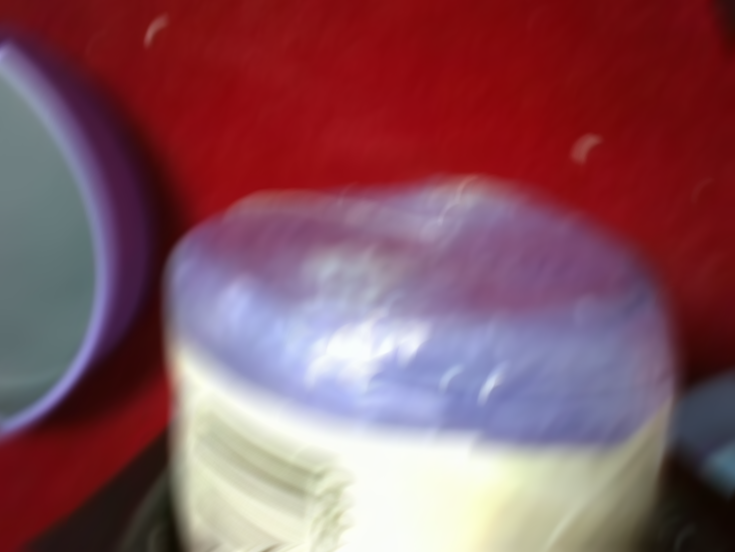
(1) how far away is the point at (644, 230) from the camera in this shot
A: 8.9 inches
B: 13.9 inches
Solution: A
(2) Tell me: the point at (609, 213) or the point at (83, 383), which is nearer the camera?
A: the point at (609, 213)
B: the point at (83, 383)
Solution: A
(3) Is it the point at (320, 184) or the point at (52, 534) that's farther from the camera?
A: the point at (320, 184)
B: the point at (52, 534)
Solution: A
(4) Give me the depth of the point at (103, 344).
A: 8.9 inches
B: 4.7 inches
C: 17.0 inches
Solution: A
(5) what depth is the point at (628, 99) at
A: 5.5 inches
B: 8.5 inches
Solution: B
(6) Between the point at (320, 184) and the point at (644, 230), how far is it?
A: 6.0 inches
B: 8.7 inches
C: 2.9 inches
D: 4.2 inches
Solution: D
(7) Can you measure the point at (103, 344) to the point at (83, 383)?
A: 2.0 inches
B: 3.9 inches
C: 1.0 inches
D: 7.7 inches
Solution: A
